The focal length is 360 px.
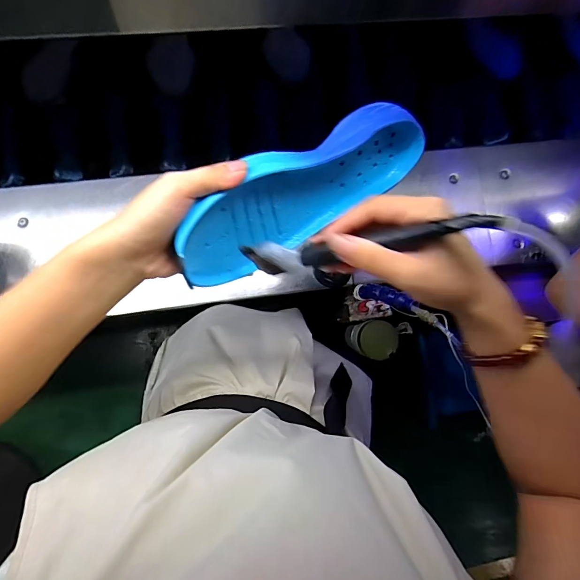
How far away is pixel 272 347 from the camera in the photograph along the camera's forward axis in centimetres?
44.5

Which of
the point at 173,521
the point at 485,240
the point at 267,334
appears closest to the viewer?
the point at 173,521

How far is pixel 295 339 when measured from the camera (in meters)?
0.458

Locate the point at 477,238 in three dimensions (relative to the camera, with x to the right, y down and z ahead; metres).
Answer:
(0.384, -0.105, 0.744)

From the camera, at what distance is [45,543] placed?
0.169 m

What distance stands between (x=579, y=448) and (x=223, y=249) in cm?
30.7

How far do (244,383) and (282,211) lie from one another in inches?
7.41

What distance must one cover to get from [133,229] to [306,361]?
0.848 feet

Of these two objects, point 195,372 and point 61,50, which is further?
point 61,50

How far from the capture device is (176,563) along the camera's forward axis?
0.496 ft

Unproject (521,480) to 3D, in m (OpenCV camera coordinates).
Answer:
(0.186, 0.153, 0.292)

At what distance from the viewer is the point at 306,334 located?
488 millimetres

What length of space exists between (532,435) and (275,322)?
0.318 metres

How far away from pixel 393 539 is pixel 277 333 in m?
0.298

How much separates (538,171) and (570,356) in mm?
375

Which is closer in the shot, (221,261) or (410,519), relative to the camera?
(410,519)

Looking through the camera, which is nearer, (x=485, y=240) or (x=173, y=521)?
(x=173, y=521)

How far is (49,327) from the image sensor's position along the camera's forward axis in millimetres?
255

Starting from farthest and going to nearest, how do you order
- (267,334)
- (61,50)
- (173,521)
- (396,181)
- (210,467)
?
(61,50)
(267,334)
(396,181)
(210,467)
(173,521)

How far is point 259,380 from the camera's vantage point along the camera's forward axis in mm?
395

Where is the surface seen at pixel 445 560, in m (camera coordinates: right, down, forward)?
(0.079, 0.138, 0.185)

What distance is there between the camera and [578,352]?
70.1 cm

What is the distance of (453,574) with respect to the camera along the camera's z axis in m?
0.180
